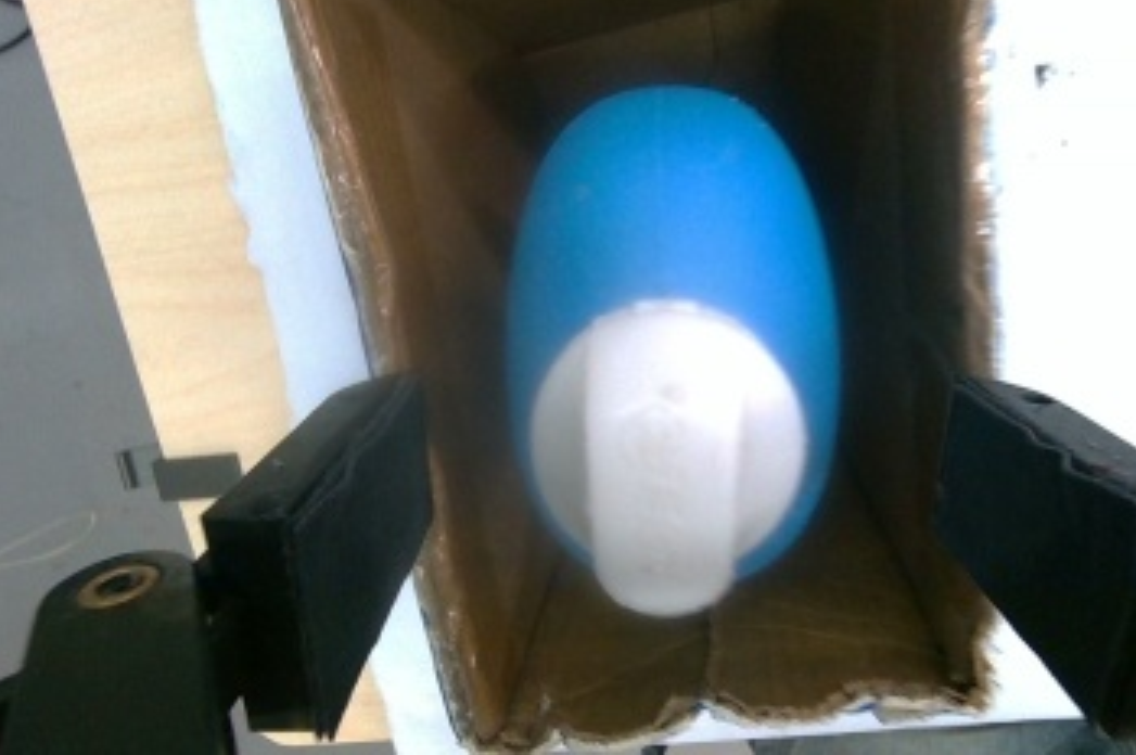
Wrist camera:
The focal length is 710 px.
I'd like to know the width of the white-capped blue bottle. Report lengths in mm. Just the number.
51
